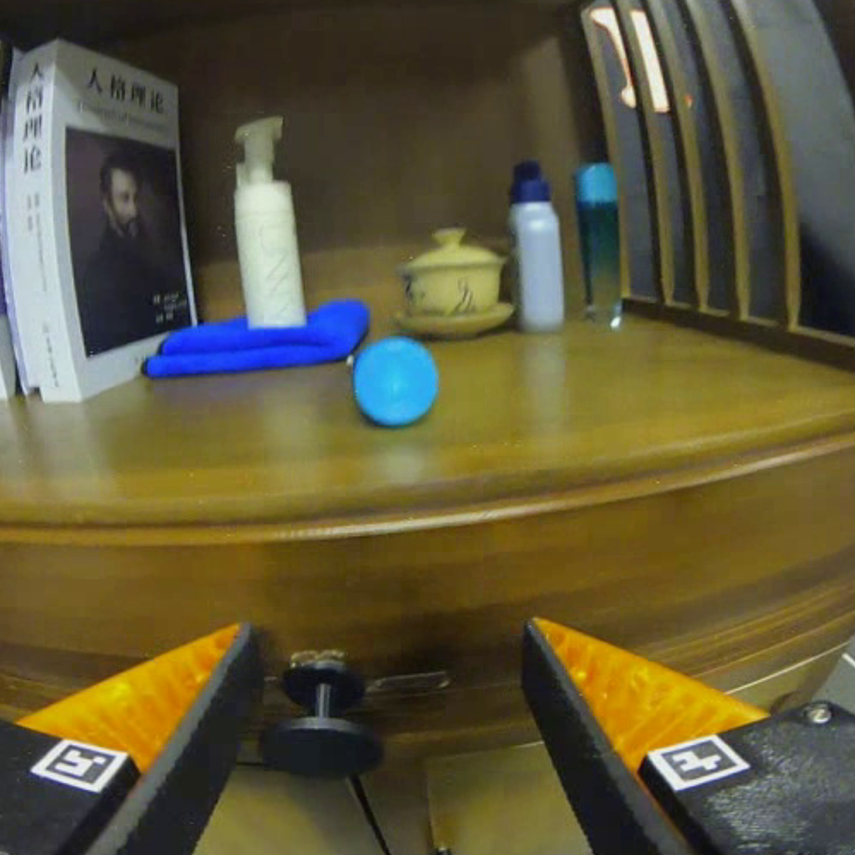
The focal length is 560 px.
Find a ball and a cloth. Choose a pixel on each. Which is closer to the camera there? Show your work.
Ball: at (394, 381), depth: about 20.3 cm
Cloth: at (263, 345), depth: about 34.0 cm
Compare the depths: 20.3 < 34.0
Closer: ball
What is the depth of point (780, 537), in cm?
15.9
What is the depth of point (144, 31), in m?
0.384
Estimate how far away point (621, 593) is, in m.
0.158
